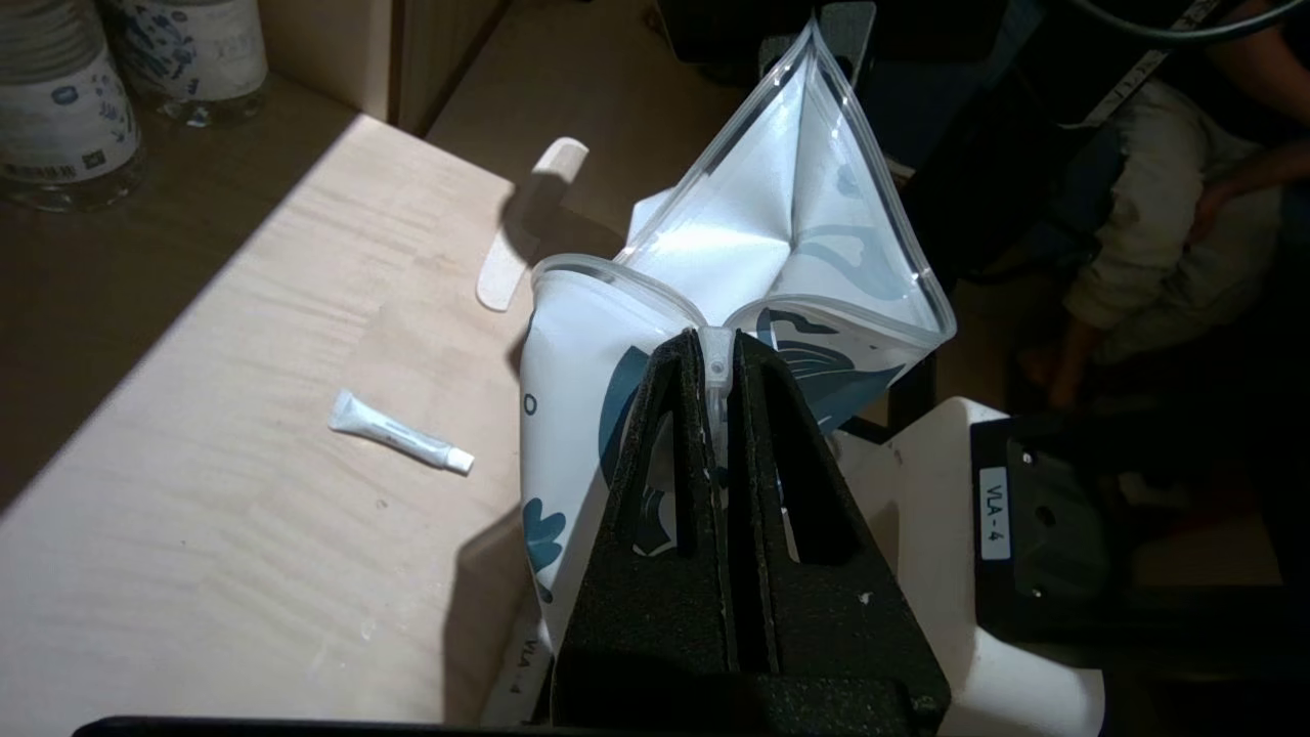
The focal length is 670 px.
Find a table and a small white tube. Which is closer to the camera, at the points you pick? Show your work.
Table: at (206, 533), depth: about 28.4 cm
Small white tube: at (400, 432), depth: about 32.6 cm
Depths: 28.4 < 32.6
Closer: table
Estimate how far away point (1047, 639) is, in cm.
23.2
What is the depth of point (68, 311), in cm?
30.7
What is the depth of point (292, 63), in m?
0.407
